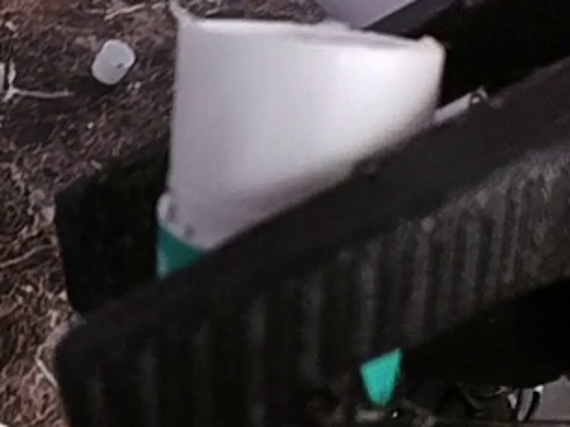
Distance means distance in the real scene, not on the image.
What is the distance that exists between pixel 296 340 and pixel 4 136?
0.366 m

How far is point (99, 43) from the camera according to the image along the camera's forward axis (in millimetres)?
448

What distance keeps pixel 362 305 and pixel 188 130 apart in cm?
2.0

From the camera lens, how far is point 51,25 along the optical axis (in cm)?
42.8

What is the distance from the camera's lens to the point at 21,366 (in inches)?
11.99

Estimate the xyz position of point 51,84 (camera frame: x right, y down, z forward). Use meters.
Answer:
(-0.157, -0.087, 0.404)

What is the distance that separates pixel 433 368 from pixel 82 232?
0.056m

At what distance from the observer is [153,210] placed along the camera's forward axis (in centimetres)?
6.8

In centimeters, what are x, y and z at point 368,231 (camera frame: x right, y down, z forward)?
(0.5, 0.1, 4.1)

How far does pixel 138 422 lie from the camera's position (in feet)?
0.148

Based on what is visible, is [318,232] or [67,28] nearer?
[318,232]

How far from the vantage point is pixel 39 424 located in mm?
295

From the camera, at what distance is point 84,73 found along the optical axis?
427 mm

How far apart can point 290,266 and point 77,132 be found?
38.6 cm

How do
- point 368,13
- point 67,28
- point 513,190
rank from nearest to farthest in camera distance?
point 513,190
point 67,28
point 368,13

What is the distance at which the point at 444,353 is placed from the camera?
92mm

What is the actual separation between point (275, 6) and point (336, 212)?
0.616m

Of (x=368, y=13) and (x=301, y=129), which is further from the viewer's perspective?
(x=368, y=13)

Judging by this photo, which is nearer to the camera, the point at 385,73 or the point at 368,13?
the point at 385,73

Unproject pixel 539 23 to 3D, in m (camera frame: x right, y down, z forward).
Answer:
(0.035, -0.026, 0.080)

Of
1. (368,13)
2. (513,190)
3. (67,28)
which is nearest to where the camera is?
(513,190)

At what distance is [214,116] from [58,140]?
366 millimetres

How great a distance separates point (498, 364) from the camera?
0.096 meters
